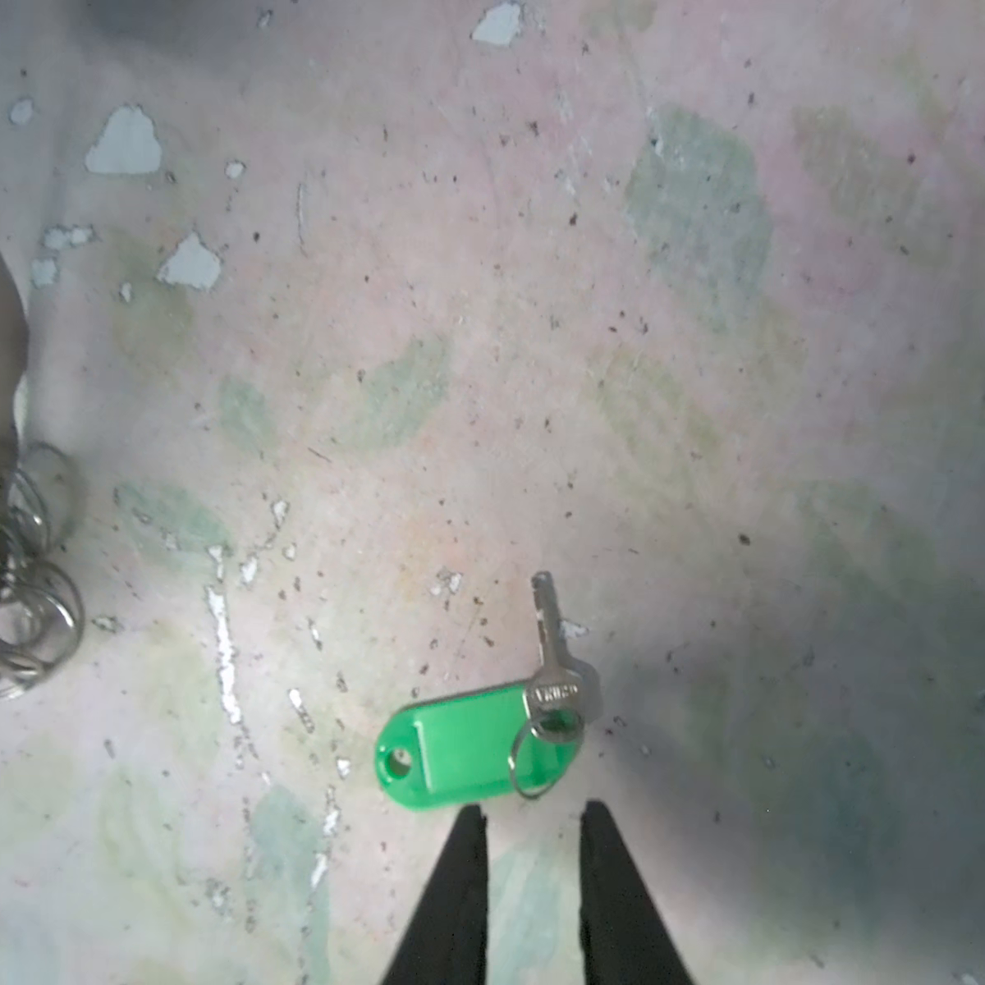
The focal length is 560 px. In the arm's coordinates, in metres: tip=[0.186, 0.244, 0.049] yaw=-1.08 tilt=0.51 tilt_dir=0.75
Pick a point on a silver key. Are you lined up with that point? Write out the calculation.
Silver key: pixel (553, 685)
Spot straight below the gripper: (543, 749)
Gap right in the picture ~ 0.003 m
Gap up in the picture ~ 0.014 m
Picture right, in the arm's axes = (cos(yaw), sin(yaw)) = (cos(-1.08), sin(-1.08)) = (0.471, -0.882)
Picture up, in the arm's axes = (-sin(yaw), cos(yaw)) = (0.882, 0.471)
Move = gap right * picture right + gap up * picture up = 0.003 * (0.471, -0.882) + 0.014 * (0.882, 0.471) = (0.014, 0.004) m
Target = tip + move = (0.186, 0.244) + (0.014, 0.004) = (0.200, 0.248) m
Length of the move = sqrt(0.014**2 + 0.004**2) = 0.015 m
Lined up (within 0.02 m)? 0.015 < 0.02, so yes
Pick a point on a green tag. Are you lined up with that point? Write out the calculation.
Green tag: pixel (444, 744)
Spot straight below the gripper: (543, 749)
Gap right in the picture ~ -0.023 m
Gap up in the picture ~ 0.001 m
Picture right, in the arm's axes = (cos(yaw), sin(yaw)) = (cos(-1.08), sin(-1.08)) = (0.471, -0.882)
Picture up, in the arm's axes = (-sin(yaw), cos(yaw)) = (0.882, 0.471)
Move = gap right * picture right + gap up * picture up = -0.023 * (0.471, -0.882) + 0.001 * (0.882, 0.471) = (-0.010, 0.021) m
Target = tip + move = (0.186, 0.244) + (-0.010, 0.021) = (0.176, 0.265) m
Length of the move = sqrt((-0.010)**2 + 0.021**2) = 0.023 m
Lined up (within 0.02 m)? 0.023 >= 0.02, so no
